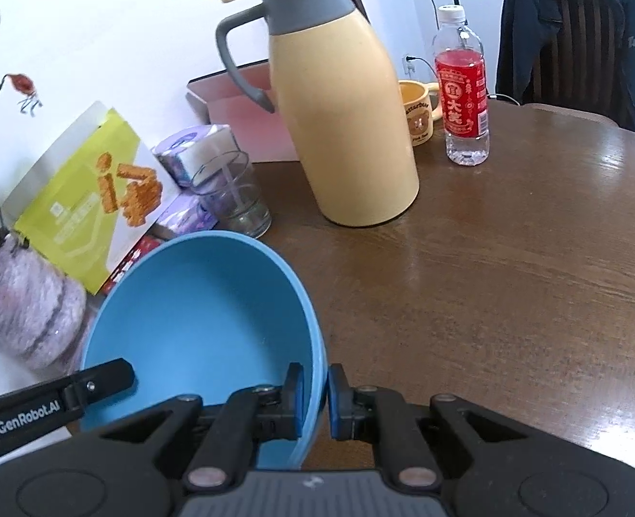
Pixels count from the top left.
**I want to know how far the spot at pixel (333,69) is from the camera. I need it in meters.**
0.302 metres.

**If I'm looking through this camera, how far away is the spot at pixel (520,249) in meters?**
0.359 metres.

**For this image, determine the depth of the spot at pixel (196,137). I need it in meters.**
0.474 metres.

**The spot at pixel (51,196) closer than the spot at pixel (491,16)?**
Yes.

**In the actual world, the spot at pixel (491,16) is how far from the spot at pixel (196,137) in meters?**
1.475 metres.

